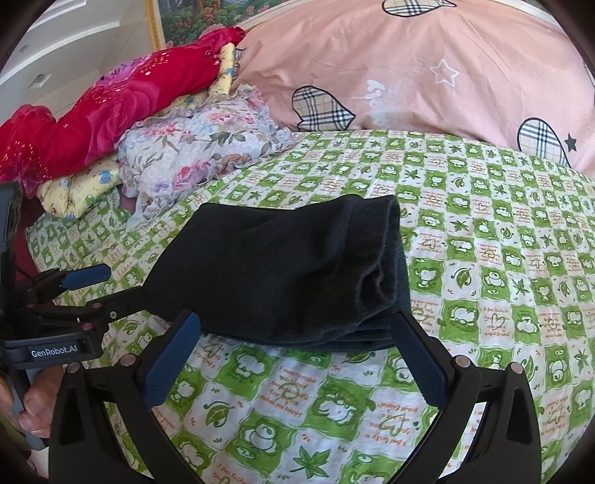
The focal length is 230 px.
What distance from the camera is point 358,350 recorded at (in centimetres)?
15.2

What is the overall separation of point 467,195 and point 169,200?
55.2 centimetres

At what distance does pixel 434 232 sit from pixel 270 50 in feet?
1.85

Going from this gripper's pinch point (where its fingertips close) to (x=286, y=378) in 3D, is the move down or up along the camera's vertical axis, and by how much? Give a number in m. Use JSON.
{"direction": "down", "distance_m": 0.065}

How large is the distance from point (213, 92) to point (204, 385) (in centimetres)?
63.4

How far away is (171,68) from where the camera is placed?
1.218 ft

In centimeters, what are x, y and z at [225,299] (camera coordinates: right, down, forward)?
(-5.3, 4.0, 16.3)

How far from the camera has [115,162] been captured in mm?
380

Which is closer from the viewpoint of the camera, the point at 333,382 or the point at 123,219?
the point at 333,382

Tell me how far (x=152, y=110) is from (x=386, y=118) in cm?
53.2

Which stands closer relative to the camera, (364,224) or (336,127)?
(364,224)

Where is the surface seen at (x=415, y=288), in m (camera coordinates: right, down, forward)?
(0.115, 0.041, 0.194)

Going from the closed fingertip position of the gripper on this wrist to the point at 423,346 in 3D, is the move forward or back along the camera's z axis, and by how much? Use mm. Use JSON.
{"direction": "back", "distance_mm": 54}

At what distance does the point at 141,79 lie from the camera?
0.34m

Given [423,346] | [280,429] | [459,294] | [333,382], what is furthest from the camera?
[459,294]

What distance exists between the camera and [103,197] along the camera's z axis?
1.320 feet

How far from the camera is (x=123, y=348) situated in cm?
18.4

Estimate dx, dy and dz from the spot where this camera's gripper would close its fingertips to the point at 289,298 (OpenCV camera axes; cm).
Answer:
(-0.5, 0.0, 2.5)

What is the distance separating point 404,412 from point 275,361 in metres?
0.11

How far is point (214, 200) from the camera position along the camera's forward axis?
0.40m

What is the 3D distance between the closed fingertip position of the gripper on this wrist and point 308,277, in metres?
0.03

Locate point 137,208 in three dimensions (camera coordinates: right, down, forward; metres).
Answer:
(-0.341, -0.081, 0.407)

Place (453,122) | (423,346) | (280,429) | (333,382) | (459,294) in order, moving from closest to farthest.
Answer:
(423,346) → (280,429) → (333,382) → (459,294) → (453,122)

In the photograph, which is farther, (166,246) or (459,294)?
(166,246)

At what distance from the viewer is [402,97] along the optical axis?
1.194 ft

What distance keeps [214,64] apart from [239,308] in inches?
27.22

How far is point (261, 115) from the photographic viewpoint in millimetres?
578
